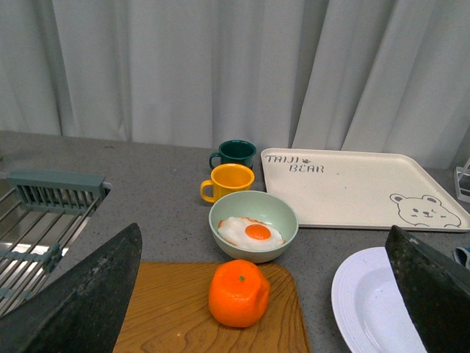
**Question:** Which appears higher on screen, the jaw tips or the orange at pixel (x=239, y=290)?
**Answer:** The jaw tips are higher in the photo.

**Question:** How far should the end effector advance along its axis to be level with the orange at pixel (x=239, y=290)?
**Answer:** That'd be 13.8cm.

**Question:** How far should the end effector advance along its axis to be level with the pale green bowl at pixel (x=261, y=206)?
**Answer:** That'd be 32.5cm.

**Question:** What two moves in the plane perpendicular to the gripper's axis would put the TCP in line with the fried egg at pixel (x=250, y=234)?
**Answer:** In the tool frame, pointing the fingers straight at the fried egg at pixel (x=250, y=234) calls for a shift of 1.5cm to the right and 23.0cm down.

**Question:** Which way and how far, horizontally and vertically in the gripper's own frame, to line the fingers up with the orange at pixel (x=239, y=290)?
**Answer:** The alignment correction needed for the orange at pixel (x=239, y=290) in the gripper's own frame is 0.5cm to the left and 19.7cm down.

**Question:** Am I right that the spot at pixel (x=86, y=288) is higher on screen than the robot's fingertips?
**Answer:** No.

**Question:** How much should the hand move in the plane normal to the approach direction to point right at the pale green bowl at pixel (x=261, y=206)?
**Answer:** It's 3.6cm to the right and 21.6cm down in the gripper's frame.

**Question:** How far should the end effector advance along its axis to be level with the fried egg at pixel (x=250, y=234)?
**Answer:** That'd be 26.9cm.

